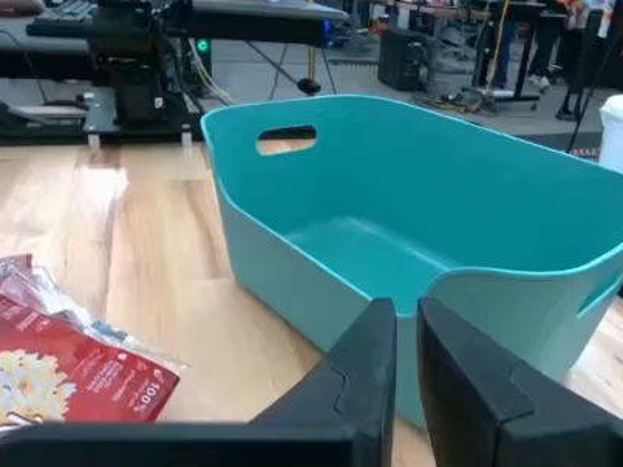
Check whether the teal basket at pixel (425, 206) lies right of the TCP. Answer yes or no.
yes
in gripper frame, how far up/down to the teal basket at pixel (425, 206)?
75 millimetres down
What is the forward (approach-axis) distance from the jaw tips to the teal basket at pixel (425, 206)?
310 millimetres
